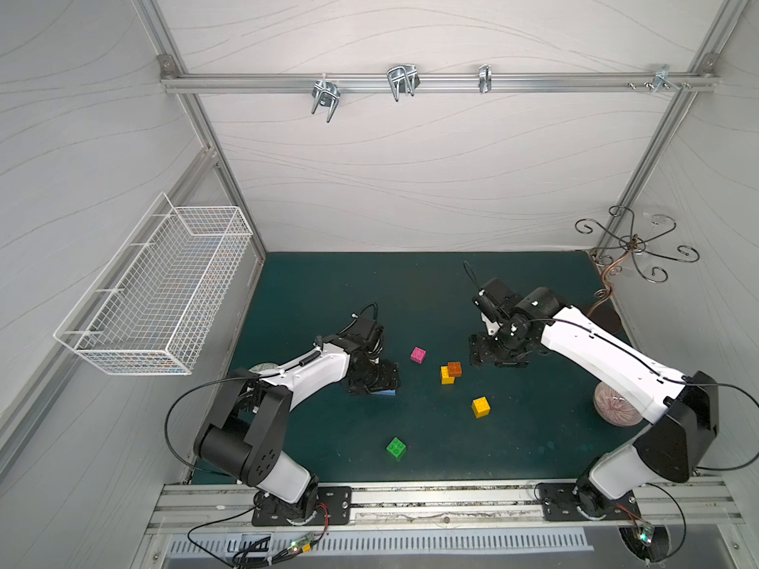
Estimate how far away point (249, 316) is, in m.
1.069
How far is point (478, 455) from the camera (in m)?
0.822
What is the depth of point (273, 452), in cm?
46.5
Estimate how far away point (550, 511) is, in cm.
74.2
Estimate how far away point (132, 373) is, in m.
0.606
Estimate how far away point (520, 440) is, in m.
0.839
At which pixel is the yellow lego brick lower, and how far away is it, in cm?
(481, 406), 85.6 cm
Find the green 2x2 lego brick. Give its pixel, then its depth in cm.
(396, 448), 79.3 cm
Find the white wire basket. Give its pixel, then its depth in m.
(140, 305), 0.677 m
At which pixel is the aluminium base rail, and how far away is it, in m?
(674, 503), 0.688 m
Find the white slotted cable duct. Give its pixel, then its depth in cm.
(327, 541), 71.3 cm
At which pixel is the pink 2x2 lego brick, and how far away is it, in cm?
(418, 355), 96.2 cm
